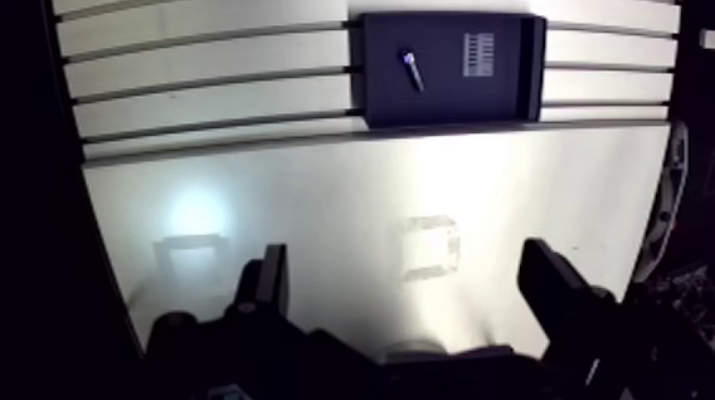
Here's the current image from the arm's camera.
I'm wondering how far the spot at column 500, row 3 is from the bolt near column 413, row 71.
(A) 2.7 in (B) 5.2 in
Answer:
(B)
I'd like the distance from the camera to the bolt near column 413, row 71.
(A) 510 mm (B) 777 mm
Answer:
(A)
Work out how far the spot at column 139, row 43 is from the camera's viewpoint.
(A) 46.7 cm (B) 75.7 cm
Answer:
(A)
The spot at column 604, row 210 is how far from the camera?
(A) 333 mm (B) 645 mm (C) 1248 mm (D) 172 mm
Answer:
(B)
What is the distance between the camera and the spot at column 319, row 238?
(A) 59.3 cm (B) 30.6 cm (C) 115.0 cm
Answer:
(A)
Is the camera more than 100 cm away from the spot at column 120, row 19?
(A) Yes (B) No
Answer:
(B)
